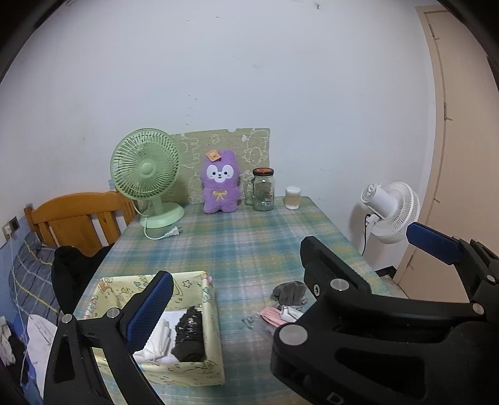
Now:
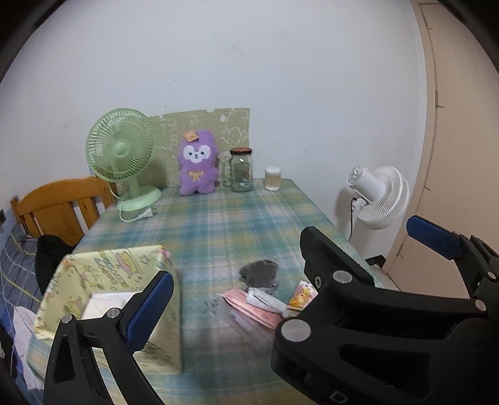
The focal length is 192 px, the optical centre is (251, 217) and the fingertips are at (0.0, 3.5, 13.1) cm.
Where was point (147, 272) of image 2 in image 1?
[187, 294]
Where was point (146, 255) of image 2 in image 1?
[189, 280]
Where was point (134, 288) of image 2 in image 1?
[172, 308]
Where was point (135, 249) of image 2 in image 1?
[178, 274]
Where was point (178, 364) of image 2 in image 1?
[223, 375]
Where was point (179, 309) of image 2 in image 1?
[218, 326]
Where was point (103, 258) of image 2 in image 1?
[144, 282]
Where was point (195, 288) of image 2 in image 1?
[230, 306]
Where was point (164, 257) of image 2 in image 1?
[208, 282]
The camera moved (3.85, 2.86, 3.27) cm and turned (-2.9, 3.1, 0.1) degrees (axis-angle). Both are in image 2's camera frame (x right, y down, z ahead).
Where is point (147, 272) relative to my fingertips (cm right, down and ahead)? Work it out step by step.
Same point in image 1: (187, 294)
Lens distortion: too large to triangulate
Depth by eye ≈ 25.1 cm
Right of the camera ≈ -15.8 cm
Down from the camera ≈ 8.3 cm
Offset = (right, down, depth) - fingertips = (-15.8, 8.3, 25.1) - (0.0, 3.5, 13.1) = (-15.8, 4.8, 12.0) cm
Is that point where the fingertips would close? no
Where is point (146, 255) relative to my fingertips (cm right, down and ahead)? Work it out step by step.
Same point in image 1: (189, 280)
Lens distortion: too large to triangulate
Depth by eye ≈ 24.2 cm
Right of the camera ≈ -15.0 cm
Down from the camera ≈ 5.4 cm
Offset = (right, down, depth) - fingertips = (-15.0, 5.4, 24.2) - (0.0, 3.5, 13.1) = (-15.0, 1.9, 11.1) cm
Is that point where the fingertips would close? no
